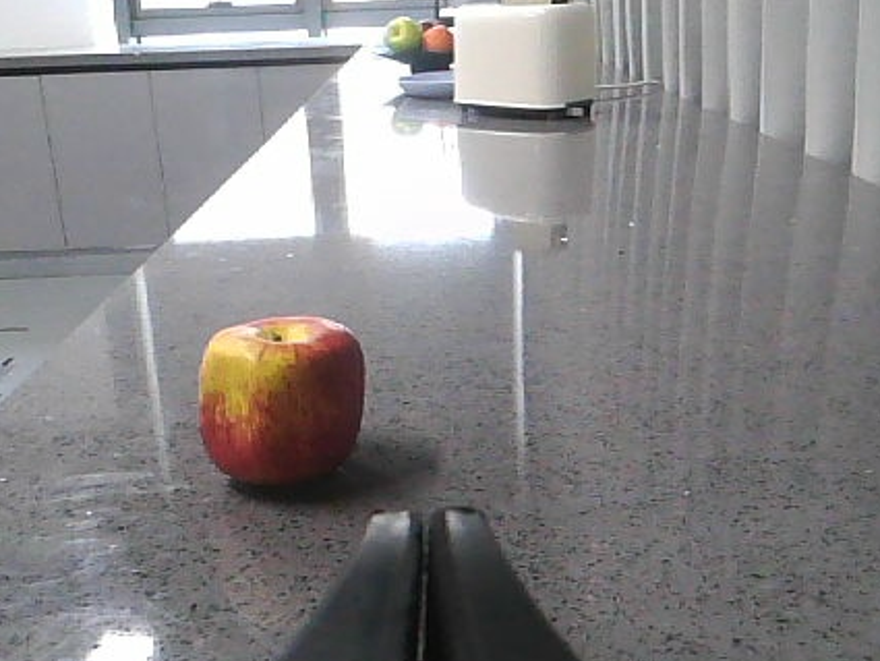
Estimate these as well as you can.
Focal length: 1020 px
### Suppose the wrist-camera picture is spun 180 degrees. Of the apple or the white toaster, which ends up closer to the image's top?
a) the apple
b) the white toaster
a

### Putting the white toaster and the apple in a lunchbox without changing their sideways order in the image, on which side does the apple end up: right or left?
a) left
b) right
a

### Which edge of the image, right or left, should be trimmed inward to remove the apple while keeping the white toaster?
a) right
b) left
b

### For a time-of-flight sensor at the lens, would the apple or the white toaster return its echo later? Choose the white toaster or the apple.
a) the apple
b) the white toaster
b

### Suppose the image is rotated 180 degrees. Which of the apple or the white toaster would end up nearer the top edge?
a) the apple
b) the white toaster
a

